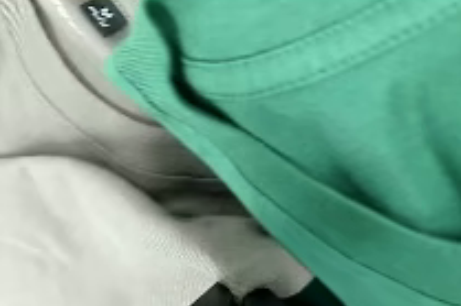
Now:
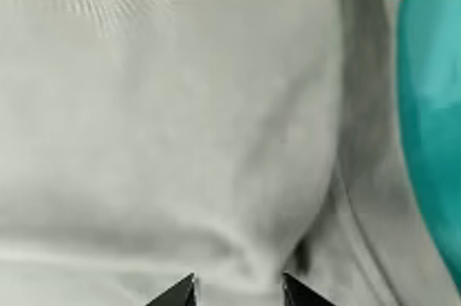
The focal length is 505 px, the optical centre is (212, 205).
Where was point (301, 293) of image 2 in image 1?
on the gripper
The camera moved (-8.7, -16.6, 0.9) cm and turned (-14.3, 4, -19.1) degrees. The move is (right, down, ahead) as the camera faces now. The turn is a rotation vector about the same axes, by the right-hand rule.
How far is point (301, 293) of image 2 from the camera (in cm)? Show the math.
Match in image 1: it moves with the camera, so can't triangulate
Depth by eye ≈ 14.4 cm
